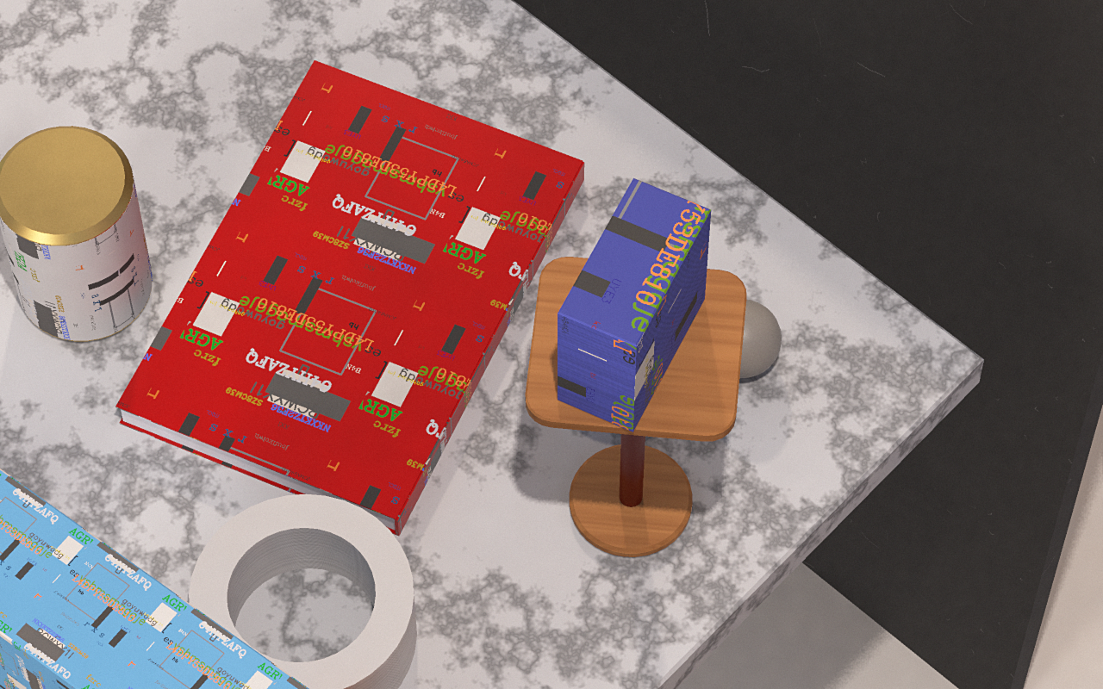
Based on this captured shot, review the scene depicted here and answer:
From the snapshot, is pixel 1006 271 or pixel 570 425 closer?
pixel 570 425

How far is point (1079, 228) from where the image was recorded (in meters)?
2.026

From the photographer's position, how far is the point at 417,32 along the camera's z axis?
204.8 cm

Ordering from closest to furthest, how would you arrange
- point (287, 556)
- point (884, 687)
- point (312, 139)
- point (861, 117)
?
point (287, 556), point (312, 139), point (861, 117), point (884, 687)

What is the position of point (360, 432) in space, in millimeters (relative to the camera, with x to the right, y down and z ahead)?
(-102, 47, 1898)

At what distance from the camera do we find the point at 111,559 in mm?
1568

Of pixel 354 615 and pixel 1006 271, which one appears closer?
pixel 354 615

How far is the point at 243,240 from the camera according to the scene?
77.04 inches

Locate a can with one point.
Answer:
[74, 232]

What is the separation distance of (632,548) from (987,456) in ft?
1.618

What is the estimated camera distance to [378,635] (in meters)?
1.809

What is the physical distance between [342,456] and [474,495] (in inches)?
2.90

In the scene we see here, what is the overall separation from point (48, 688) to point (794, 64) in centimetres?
74.8

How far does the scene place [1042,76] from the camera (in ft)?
6.379

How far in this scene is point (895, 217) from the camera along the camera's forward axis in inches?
85.64

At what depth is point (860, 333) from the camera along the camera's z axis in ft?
6.397

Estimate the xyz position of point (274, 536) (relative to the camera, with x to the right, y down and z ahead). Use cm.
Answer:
(-14.3, 9.9, 183.9)

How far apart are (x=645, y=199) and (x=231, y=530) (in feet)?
1.003
